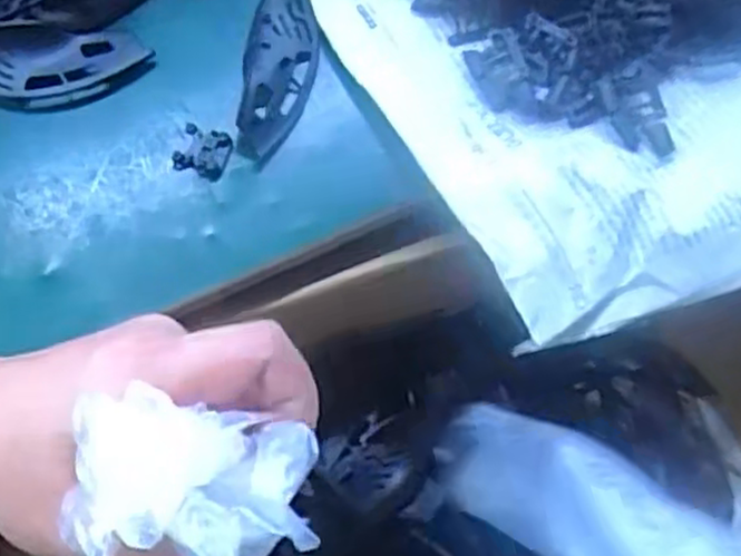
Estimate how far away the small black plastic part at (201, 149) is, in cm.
39.3
